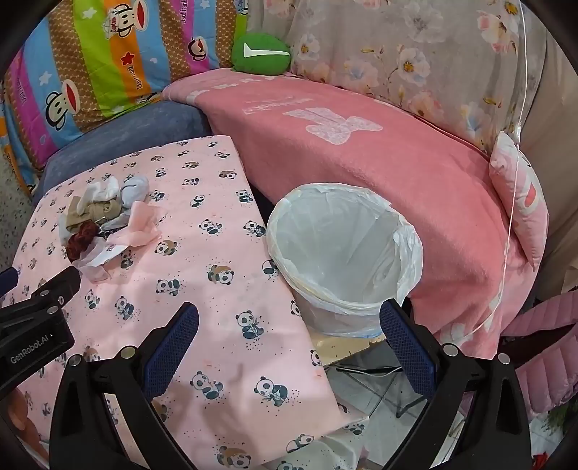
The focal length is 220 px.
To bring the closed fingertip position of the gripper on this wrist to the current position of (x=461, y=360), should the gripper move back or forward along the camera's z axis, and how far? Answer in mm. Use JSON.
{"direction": "back", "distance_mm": 73}

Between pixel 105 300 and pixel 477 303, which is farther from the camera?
pixel 477 303

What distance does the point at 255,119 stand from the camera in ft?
1.768

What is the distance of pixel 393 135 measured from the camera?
22.02 inches

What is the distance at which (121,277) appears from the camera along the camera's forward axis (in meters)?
0.256

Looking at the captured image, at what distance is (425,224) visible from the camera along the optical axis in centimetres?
36.3

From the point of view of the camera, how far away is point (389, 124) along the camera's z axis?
0.625 m

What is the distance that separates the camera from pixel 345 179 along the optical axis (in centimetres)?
44.7

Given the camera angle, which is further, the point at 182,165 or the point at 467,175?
the point at 467,175

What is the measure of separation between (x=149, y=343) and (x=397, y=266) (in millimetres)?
364

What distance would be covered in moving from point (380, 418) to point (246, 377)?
3.033ft

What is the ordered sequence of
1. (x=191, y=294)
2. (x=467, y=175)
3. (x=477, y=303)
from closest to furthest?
(x=191, y=294) → (x=477, y=303) → (x=467, y=175)

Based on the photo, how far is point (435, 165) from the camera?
48.1 cm

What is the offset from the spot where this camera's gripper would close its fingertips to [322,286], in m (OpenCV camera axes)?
(0.077, 0.069, 0.413)

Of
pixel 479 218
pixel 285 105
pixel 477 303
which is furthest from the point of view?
pixel 285 105

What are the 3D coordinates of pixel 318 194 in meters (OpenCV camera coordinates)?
(0.051, -0.089, 0.403)

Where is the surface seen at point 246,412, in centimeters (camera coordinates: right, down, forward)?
(-4.5, 17.5, 18.1)

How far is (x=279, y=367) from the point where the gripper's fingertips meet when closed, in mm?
132

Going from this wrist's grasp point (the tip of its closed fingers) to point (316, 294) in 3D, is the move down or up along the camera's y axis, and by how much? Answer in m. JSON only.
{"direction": "down", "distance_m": 0.024}

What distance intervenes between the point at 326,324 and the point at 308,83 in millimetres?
1080

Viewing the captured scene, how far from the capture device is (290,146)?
0.501 m

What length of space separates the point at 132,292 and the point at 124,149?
610 mm

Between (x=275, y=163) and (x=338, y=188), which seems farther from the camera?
(x=275, y=163)

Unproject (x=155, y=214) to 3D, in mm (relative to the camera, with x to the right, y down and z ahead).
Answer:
(-225, -48, 325)

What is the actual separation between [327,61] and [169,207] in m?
1.095

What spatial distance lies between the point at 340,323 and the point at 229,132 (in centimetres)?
63.4

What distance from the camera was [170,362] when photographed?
7.5 centimetres
